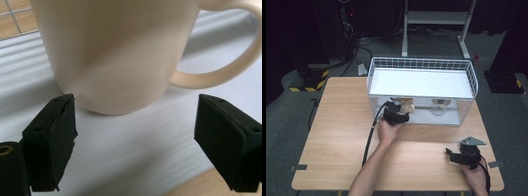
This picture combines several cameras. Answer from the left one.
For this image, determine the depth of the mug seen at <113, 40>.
82 millimeters
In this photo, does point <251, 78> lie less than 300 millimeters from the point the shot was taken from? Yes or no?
yes
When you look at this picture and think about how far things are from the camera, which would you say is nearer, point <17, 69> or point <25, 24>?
point <17, 69>
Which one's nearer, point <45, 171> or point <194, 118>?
point <45, 171>
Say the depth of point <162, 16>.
78 millimeters
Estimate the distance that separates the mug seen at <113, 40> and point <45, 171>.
55 millimeters
